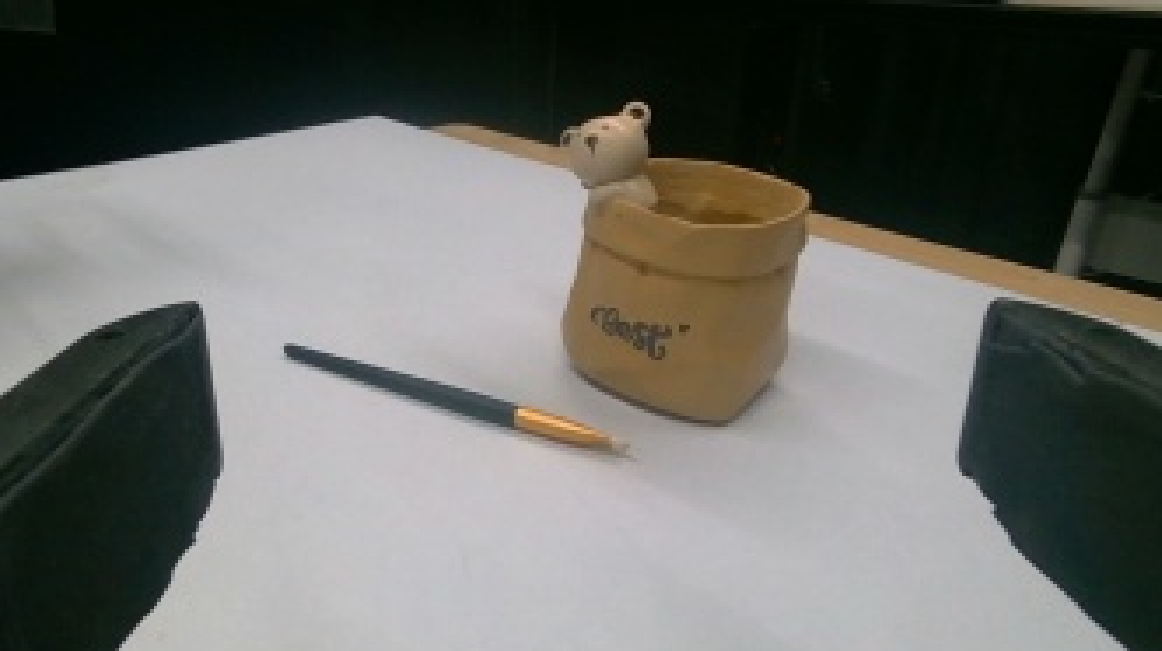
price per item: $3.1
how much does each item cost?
$3.1

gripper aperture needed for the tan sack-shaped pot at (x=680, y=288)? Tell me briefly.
My estimate is 7.3 cm.

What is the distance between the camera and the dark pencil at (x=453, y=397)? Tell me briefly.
27.9 cm.

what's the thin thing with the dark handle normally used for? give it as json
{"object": "brush", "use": "painting or applying makeup"}

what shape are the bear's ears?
small and round

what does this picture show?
a thin dark-handled brush lies on a white tabletop next to a tan pot with a little bear on its rim, with two dark gripper fingers at the sides.

